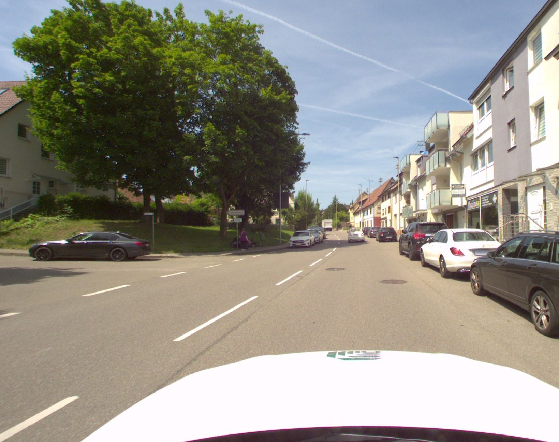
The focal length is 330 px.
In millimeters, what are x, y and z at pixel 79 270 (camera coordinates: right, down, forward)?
(-7495, 1931, 14816)

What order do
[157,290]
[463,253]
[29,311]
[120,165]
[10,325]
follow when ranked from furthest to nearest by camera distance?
[120,165] > [157,290] > [463,253] > [29,311] > [10,325]

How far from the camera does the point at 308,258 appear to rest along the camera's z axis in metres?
17.2

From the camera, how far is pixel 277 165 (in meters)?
26.0

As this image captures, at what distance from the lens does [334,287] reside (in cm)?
852

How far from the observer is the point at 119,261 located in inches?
734

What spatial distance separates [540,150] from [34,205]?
32.5 m

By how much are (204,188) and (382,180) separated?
4906 cm

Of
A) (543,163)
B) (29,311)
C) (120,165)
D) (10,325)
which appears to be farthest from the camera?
(120,165)

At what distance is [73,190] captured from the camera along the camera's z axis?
31640 mm

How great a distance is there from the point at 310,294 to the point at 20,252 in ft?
62.0

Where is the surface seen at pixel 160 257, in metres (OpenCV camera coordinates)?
(-6.51, 2.08, 20.85)

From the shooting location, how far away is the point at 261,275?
11.5m

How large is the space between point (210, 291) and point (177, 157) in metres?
17.0

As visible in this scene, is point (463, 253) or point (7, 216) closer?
point (463, 253)

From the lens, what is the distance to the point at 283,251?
25028 millimetres

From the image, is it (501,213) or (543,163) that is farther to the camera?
(501,213)

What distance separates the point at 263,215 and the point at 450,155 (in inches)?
1026

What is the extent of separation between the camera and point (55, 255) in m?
18.5

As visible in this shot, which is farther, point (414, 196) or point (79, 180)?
point (414, 196)

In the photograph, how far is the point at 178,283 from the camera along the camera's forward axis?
1044 cm

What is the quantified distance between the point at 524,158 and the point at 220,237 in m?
22.9

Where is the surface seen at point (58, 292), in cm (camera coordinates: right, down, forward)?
(-556, 186, 1005)
